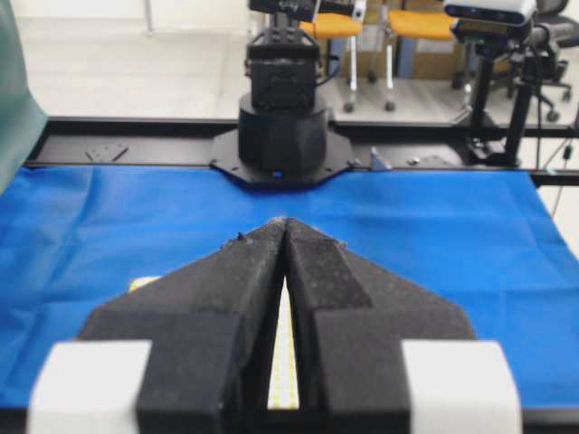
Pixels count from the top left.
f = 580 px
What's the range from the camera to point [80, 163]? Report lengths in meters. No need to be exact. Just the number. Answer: 0.81
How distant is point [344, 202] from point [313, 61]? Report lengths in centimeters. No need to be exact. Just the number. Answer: 18
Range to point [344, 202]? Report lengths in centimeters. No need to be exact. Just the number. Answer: 74
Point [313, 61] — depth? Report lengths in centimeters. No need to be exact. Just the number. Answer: 71
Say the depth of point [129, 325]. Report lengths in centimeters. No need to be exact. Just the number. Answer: 7
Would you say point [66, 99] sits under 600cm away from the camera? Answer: yes
